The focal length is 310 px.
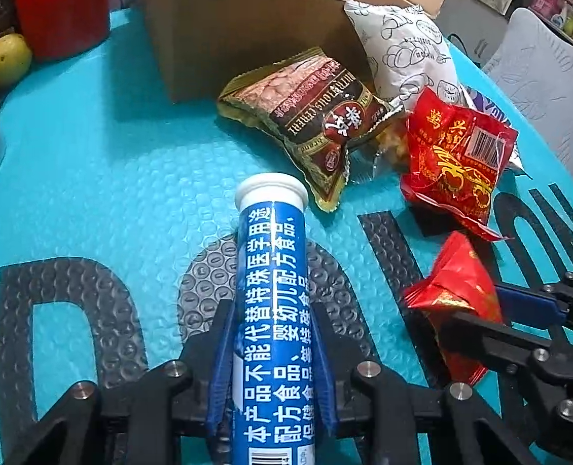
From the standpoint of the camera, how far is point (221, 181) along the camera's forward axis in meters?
0.17

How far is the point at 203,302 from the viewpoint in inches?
5.04

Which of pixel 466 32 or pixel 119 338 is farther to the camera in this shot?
pixel 466 32

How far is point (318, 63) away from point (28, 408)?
22.7 cm

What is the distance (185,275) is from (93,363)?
5.7 centimetres

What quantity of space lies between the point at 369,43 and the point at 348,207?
0.12 m

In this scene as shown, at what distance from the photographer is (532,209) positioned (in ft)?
0.76

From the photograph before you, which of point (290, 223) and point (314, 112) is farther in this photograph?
point (314, 112)

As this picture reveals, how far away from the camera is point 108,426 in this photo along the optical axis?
6.0cm

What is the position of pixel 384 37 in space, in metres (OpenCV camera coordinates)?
(0.067, -0.128, 0.170)

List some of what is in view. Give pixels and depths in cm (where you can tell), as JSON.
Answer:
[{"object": "teal bubble-textured mat", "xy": [77, 169], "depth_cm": 15.0}, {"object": "grey cushioned seat", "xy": [565, 88]}]

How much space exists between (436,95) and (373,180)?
7.7cm

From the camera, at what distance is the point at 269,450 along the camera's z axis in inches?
3.05

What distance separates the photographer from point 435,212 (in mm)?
189

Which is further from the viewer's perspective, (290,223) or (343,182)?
(343,182)

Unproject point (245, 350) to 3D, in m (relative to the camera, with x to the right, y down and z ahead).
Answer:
(-0.013, 0.038, 0.096)

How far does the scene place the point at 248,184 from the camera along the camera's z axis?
0.13 meters

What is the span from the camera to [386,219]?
0.575ft
